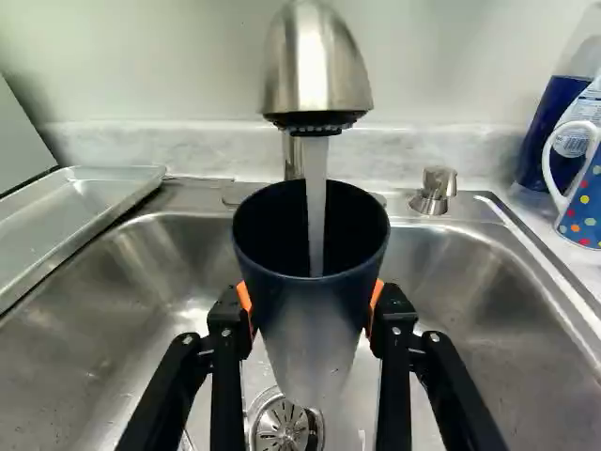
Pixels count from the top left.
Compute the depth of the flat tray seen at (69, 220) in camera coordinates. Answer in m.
0.329
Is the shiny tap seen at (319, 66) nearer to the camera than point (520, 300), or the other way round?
shiny tap seen at (319, 66)
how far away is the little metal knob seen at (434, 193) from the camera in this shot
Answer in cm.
30.8
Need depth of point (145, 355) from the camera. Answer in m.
0.351
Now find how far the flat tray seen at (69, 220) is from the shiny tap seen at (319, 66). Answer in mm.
439
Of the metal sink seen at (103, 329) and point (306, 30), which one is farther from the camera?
metal sink seen at (103, 329)
